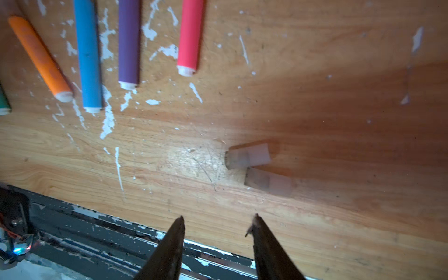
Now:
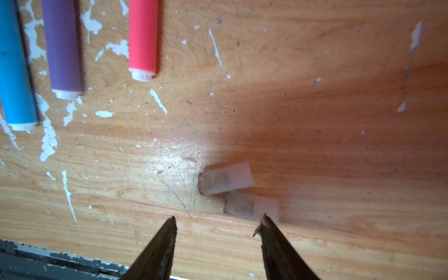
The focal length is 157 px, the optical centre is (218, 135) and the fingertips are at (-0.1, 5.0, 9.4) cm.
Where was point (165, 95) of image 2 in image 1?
[201, 88]
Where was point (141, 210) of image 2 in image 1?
[175, 182]
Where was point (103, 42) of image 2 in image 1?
[157, 46]
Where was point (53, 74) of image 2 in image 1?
[120, 70]
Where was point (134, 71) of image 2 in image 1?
[181, 68]
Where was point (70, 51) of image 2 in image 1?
[132, 53]
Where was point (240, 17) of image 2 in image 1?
[265, 26]
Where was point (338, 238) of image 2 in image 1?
[345, 216]
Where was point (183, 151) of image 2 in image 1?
[213, 133]
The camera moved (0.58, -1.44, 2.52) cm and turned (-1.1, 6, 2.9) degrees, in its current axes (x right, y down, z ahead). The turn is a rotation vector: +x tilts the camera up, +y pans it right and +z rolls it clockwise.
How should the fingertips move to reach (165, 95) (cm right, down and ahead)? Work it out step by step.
Match in image 1: (201, 88)
Lens distortion: small
With the camera's turn undone = (201, 88) rotated by (1.1, -6, -2.9) degrees = (181, 85)
Shift in x = 181 − 165 = 16 px
Pixels from centre = 181 − 218 = -37 px
Depth = (focal length × move right − pixels from centre × move ahead) / shift = (157 × 0.58 − (-37) × 2.52) / 16 = (91.06 − (-93.24)) / 16 = 184.3 / 16 = 11.5 cm
Right of the camera ≈ -3.9 cm
Down from the camera ≈ -2.7 cm
Offset = (right, down, depth) − fingertips = (-3.9, -2.7, 11.5) − (-0.1, 5.0, 9.4) = (-3.8, -7.7, 2.1) cm
Between the fingers? no
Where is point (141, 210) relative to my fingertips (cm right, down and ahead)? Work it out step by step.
Match in image 1: (175, 182)
Lens distortion: small
With the camera's turn undone = (175, 182) rotated by (1.1, -6, -2.9) degrees = (160, 183)
Shift in y = 183 − 210 = -27 px
Pixels from centre = 183 − 135 = 48 px
Depth = (focal length × move down − pixels from centre × move ahead) / shift = (157 × (-1.44) − 48 × 2.52) / (-27) = (-226.08 − 120.96) / (-27) = -347.04 / (-27) = 12.9 cm
Right of the camera ≈ -6.4 cm
Down from the camera ≈ 5.8 cm
Offset = (right, down, depth) − fingertips = (-6.4, 5.8, 12.9) − (-0.1, 5.0, 9.4) = (-6.3, 0.8, 3.5) cm
Between the fingers? no
